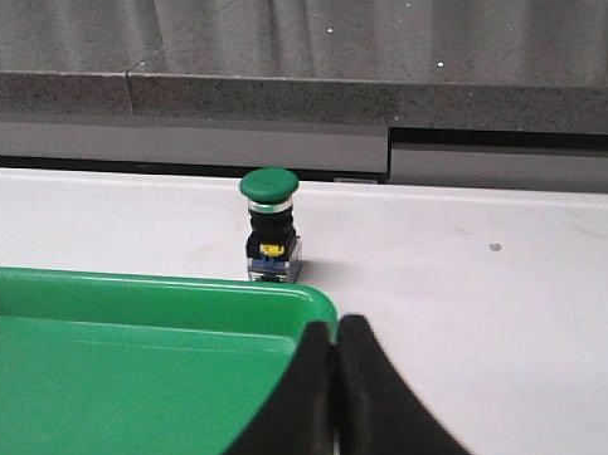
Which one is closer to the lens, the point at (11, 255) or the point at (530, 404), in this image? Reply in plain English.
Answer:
Of the point at (530, 404) and the point at (11, 255), the one nearer the lens is the point at (530, 404).
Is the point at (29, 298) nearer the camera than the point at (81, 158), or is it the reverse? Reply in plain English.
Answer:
Looking at the point at (29, 298) and the point at (81, 158), what sits nearer the lens is the point at (29, 298).
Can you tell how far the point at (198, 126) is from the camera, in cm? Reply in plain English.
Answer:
The distance from the camera to the point at (198, 126) is 55.9 centimetres.
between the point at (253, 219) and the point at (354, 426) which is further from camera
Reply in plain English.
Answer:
Of the point at (253, 219) and the point at (354, 426), the camera is farther from the point at (253, 219).
